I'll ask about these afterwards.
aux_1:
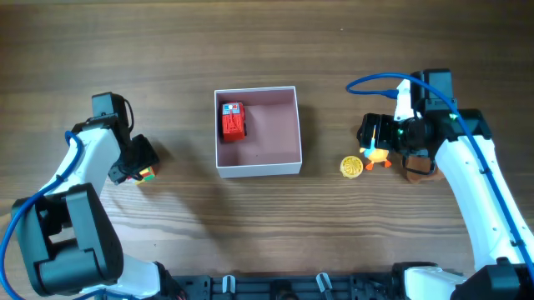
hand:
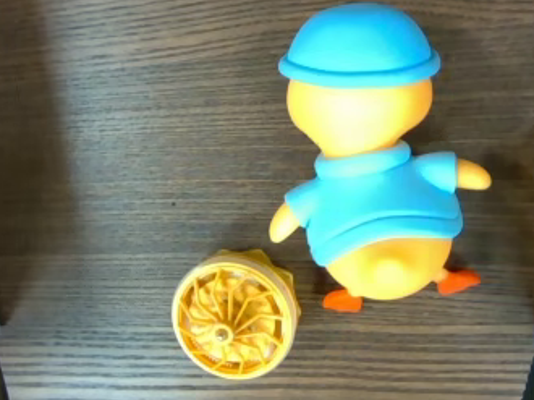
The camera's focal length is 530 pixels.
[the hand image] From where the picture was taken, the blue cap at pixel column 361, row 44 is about 164 mm away.
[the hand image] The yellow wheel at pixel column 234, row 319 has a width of 52 mm.
